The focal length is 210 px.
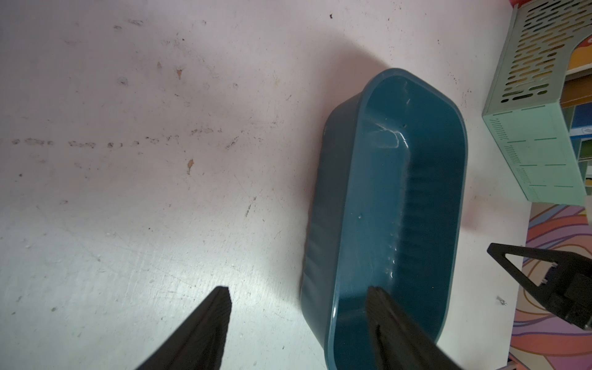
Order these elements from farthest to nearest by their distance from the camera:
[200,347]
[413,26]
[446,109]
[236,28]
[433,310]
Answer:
[413,26]
[433,310]
[446,109]
[236,28]
[200,347]

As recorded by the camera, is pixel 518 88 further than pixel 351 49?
Yes

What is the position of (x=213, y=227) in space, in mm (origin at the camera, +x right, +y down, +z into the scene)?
(-66, 35, 164)

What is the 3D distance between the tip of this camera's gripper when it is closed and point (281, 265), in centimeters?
10.3

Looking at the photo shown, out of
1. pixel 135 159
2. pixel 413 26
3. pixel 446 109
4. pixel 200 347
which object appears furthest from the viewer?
pixel 413 26

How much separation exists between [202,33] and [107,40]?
0.192 ft

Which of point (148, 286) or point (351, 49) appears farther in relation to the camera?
point (351, 49)

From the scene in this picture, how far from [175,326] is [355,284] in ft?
0.588

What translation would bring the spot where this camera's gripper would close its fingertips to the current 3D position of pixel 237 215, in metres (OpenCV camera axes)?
(-0.049, -0.024, 0.078)

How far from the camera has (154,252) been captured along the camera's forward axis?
14.7 cm

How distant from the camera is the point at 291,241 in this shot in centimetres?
19.8

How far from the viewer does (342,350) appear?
7.43 inches

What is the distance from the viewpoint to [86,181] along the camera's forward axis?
0.420ft

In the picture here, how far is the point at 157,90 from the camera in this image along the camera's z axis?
143 mm

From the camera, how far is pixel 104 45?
0.422 feet

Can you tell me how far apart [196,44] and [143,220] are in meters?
0.125

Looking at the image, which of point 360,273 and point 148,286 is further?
point 360,273

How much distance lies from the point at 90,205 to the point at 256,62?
15.1 cm

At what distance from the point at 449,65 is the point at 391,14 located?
13.7cm

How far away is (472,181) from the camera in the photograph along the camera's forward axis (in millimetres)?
363

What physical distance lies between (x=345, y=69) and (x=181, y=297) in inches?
9.68

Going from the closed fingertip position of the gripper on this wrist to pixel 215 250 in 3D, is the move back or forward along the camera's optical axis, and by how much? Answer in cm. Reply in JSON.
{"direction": "forward", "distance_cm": 7.1}

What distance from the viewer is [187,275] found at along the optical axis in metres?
0.158

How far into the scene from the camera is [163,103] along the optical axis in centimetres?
14.5

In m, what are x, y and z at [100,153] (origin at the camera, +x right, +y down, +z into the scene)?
(-0.124, -0.017, 0.130)

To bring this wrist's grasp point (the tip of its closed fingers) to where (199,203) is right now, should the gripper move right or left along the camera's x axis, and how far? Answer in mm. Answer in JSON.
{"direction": "left", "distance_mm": 75}

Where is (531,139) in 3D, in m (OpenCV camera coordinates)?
(0.416, -0.069, 0.364)
